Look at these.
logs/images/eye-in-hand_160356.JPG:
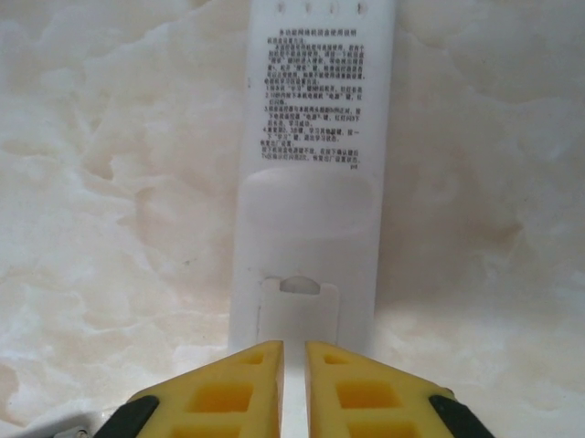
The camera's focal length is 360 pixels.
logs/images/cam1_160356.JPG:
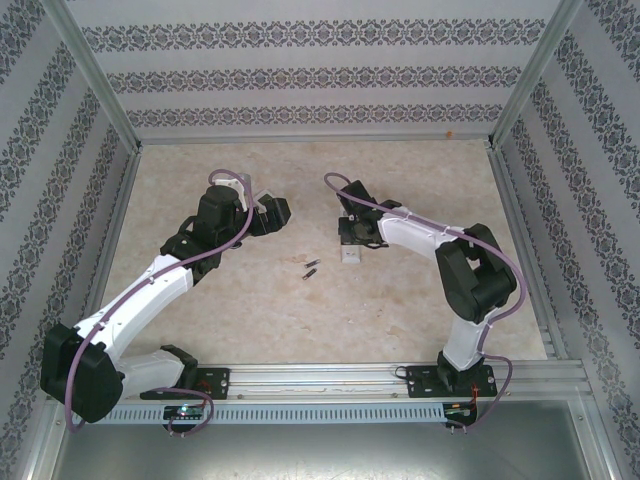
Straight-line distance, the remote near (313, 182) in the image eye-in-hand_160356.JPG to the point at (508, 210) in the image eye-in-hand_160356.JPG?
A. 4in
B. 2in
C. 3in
C
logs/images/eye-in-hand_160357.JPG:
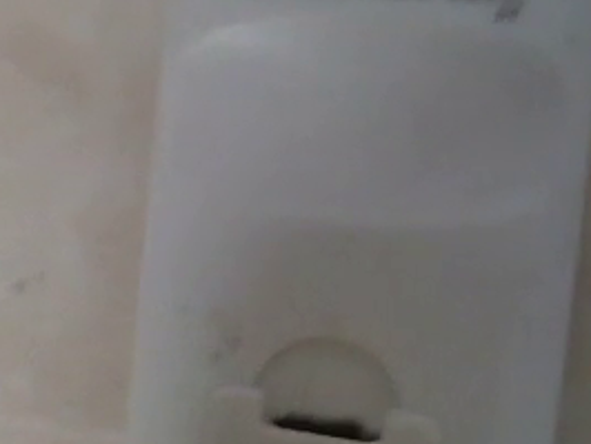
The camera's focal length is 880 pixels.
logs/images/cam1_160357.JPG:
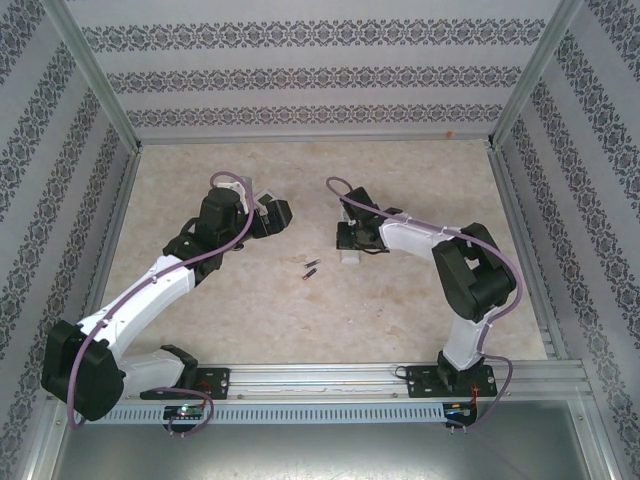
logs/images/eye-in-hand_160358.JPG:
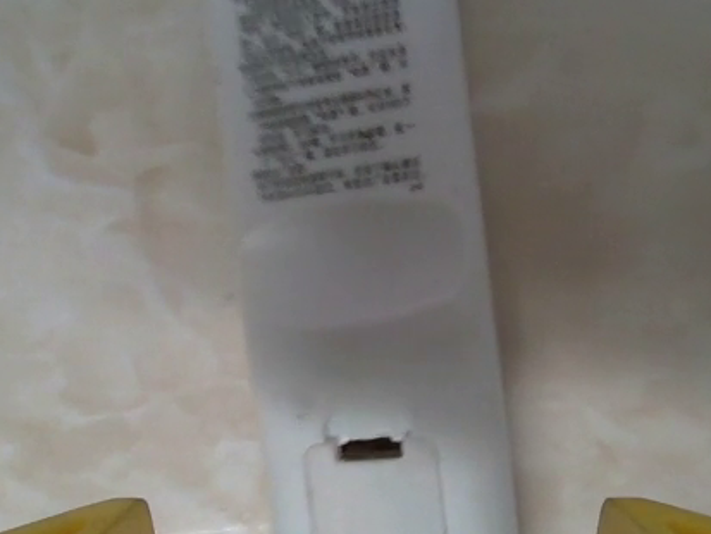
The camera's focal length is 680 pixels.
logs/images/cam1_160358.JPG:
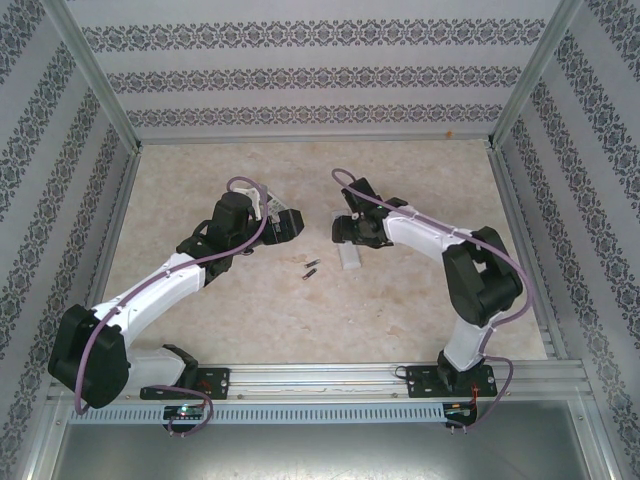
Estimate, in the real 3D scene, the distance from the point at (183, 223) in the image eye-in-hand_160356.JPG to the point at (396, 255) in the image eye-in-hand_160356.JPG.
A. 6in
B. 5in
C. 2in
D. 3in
D
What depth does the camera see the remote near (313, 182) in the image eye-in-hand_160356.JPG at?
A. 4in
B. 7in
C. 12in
A
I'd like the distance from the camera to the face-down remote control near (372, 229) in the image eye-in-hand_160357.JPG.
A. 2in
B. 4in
B
